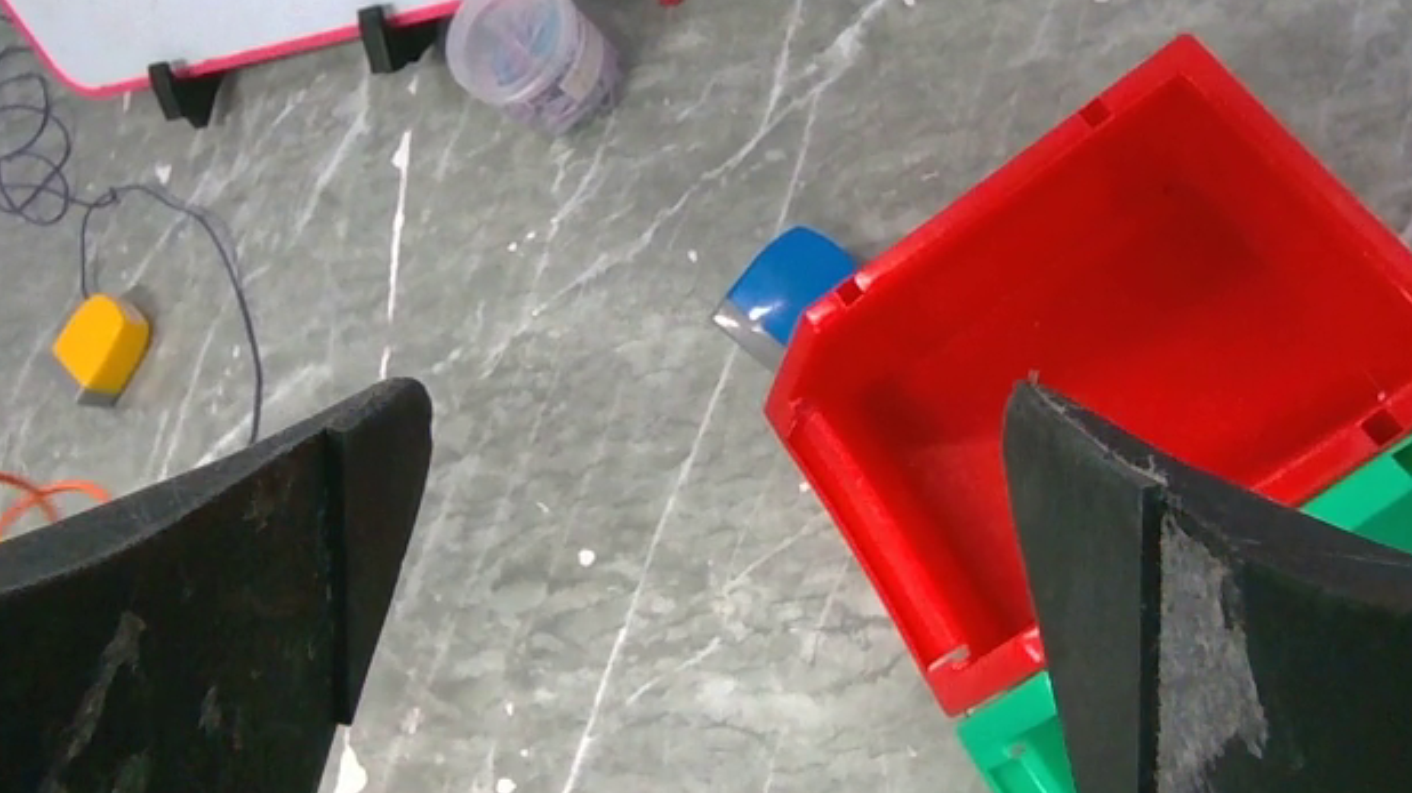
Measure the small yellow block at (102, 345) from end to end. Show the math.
Physical size ~ 4.8 cm
Edges: (78, 382), (130, 304)
Apparent size = sqrt((130 - 78)**2 + (382 - 304)**2) = 94 px
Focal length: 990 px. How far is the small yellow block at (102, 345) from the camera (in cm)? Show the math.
Distance from the camera = focal length * physical size / apparent size = 990 * 4.8 / 94 = 50.6 cm
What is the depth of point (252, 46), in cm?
51.4
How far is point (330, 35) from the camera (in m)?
0.495
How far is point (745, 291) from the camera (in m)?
0.379
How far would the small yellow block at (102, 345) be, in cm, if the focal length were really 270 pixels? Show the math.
Distance from the camera = focal length * physical size / apparent size = 270 * 4.8 / 94 = 13.8 cm
